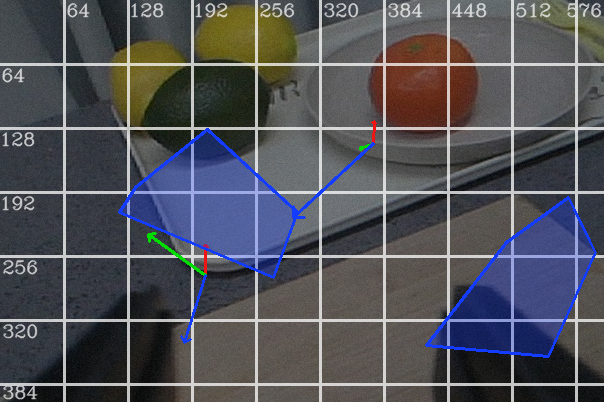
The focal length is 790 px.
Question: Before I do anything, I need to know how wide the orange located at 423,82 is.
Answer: Maybe 69 mm.

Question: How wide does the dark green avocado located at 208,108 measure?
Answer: Close to 77 mm.

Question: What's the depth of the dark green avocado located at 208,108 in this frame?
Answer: 509 mm.

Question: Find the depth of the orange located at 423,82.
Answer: I'd say 493 mm.

